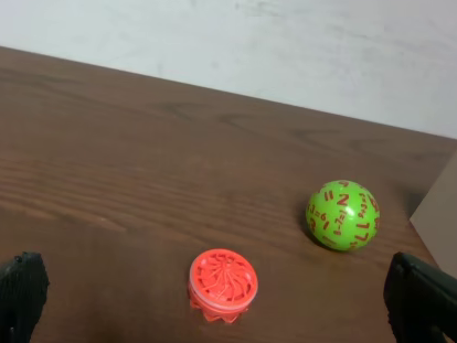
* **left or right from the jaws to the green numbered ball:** Right.
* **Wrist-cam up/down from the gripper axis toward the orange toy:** Down.
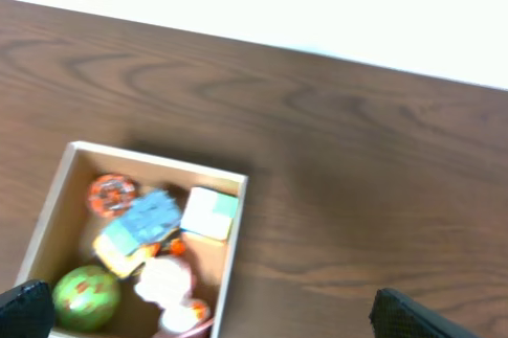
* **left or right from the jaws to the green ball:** Left.
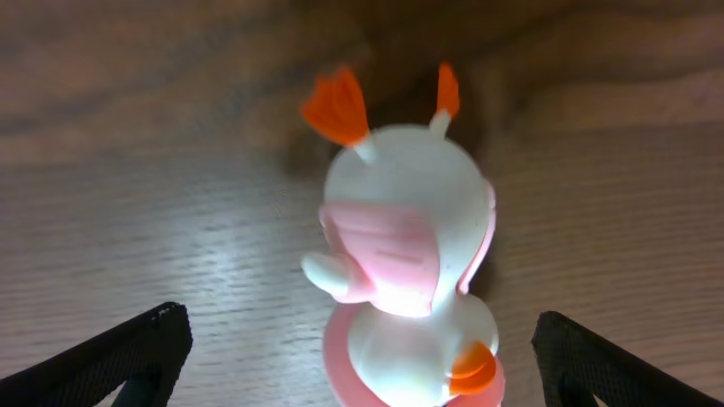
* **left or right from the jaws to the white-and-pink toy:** Right.
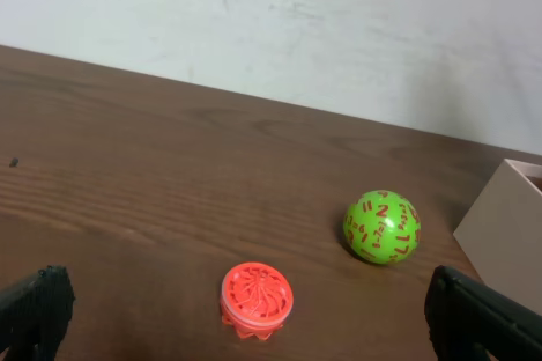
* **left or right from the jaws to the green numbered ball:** Right.
